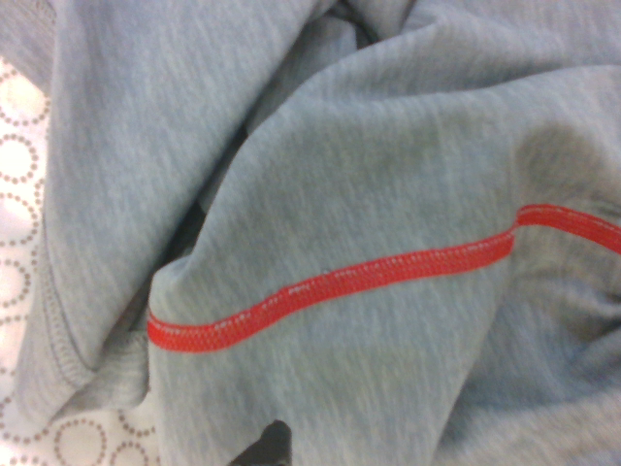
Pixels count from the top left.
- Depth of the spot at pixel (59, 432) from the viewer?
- 0.195 metres
